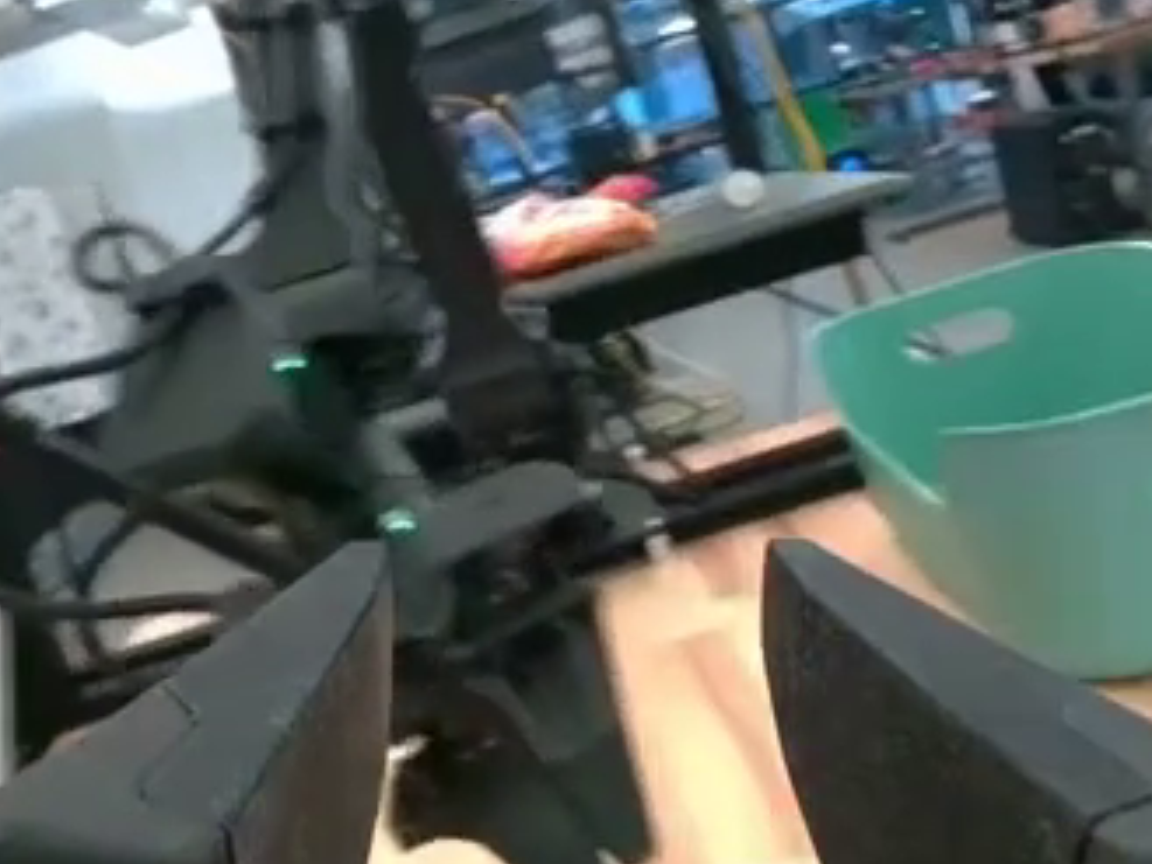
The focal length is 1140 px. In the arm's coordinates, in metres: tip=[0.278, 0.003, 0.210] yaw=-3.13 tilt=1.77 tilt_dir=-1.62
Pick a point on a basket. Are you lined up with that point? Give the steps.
Basket: pixel (1076, 508)
Spot straight below the gripper: below the picture
Error right in the picture ~ 0.180 m
Error up in the picture ~ 0.300 m
Picture right, in the arm's axes = (cos(yaw), sin(yaw)) = (cos(-3.13), sin(-3.13)) = (-1.000, -0.012)
Picture up, in the arm's axes = (-sin(yaw), cos(yaw)) = (0.012, -1.000)
Move = error right * picture right + error up * picture up = 0.180 * (-1.000, -0.012) + 0.300 * (0.012, -1.000) = (-0.176, -0.302) m
New position = tip + move = (0.278, 0.003) + (-0.176, -0.302) = (0.102, -0.299) m
Distance to move = sqrt((-0.176)**2 + (-0.302)**2) = 0.350 m
Lined up (within 0.02 m)? 0.350 >= 0.02, so no
